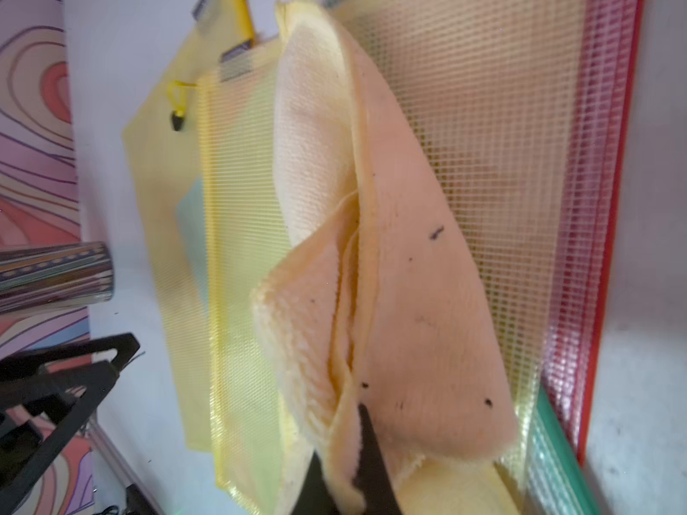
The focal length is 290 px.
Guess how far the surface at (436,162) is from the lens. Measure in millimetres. 137 millimetres
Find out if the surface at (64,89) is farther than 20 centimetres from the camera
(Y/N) Y
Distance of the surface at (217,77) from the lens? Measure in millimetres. 240 millimetres
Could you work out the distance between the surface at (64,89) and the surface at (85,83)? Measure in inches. 2.5 inches
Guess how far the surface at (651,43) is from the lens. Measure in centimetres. 9.3 centimetres
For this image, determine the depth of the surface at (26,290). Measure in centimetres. 35.5 centimetres
